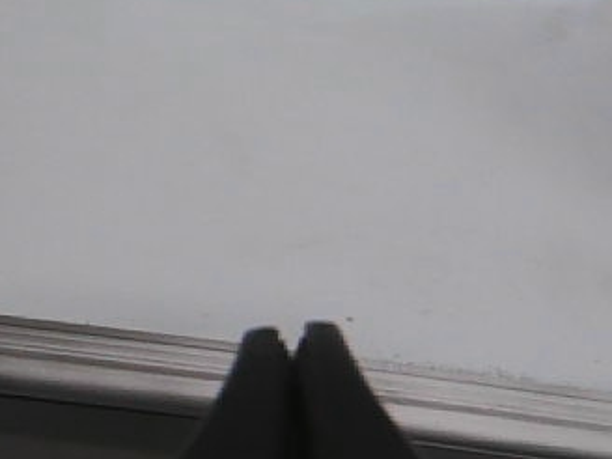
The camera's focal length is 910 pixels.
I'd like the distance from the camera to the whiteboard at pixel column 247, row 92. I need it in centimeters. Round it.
28 cm.
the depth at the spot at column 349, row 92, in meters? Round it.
0.29 m.
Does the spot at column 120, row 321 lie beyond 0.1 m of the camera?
Yes.
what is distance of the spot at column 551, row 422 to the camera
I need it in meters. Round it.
0.26 m.
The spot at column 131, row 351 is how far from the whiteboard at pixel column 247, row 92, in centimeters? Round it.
9 cm.
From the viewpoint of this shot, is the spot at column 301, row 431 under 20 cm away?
Yes.
